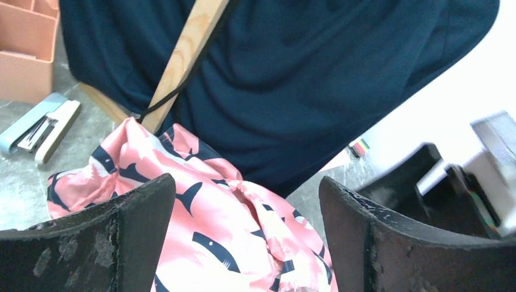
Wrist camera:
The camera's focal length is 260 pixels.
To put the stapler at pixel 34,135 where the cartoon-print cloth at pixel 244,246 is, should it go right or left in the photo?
right
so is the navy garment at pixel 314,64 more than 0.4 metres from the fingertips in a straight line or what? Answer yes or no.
no
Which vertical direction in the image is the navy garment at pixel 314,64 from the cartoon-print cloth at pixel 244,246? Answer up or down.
up
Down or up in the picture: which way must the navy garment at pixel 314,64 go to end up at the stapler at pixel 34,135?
down
